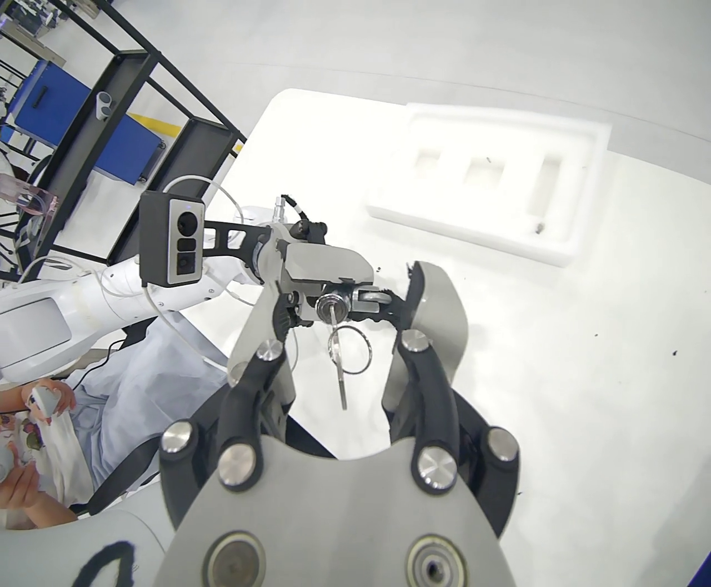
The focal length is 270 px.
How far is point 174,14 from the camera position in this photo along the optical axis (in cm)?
260.3

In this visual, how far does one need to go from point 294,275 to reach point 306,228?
2.33 inches

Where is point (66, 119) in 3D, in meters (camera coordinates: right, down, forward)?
(-1.486, -0.888, 1.268)

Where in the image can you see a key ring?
(351,347)

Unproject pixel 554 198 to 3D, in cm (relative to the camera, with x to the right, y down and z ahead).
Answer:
(28.9, -12.0, 34.7)

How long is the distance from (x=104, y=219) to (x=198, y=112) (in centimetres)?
116.5

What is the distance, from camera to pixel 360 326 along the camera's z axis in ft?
1.457

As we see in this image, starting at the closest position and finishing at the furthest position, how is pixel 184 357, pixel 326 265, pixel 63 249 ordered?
pixel 326 265 → pixel 184 357 → pixel 63 249

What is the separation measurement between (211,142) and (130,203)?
133.2 centimetres

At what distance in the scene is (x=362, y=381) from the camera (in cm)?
42.2

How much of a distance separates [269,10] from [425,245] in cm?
257.9

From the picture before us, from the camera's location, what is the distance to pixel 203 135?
3.726 ft

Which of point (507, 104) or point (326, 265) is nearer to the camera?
point (326, 265)

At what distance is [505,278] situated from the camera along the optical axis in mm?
377

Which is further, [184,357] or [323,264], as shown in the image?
[184,357]

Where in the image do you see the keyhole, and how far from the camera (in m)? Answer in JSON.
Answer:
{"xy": [330, 303], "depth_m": 0.153}

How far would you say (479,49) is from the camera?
3.711 feet

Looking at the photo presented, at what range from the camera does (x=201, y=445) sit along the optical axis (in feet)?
0.223

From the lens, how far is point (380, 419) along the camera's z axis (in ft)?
1.305
